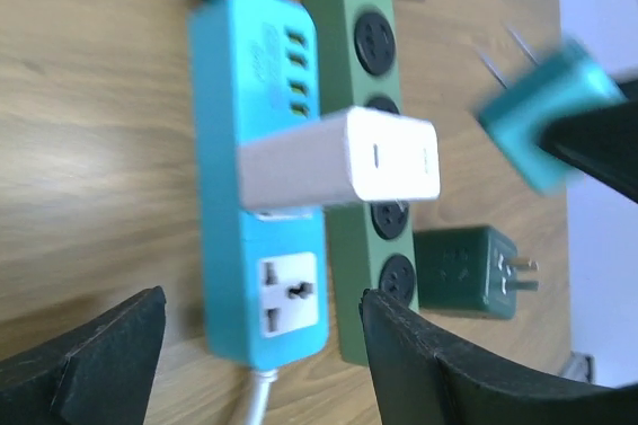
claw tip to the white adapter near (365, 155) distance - 5.7 centimeters.
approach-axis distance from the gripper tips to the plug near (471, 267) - 8.4 centimeters.
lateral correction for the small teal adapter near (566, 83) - Right.
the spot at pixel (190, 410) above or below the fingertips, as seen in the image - Below.
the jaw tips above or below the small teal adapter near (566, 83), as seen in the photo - Below.
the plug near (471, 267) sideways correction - 12.7 centimeters to the right.
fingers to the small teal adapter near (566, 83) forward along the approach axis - 5.5 centimeters.
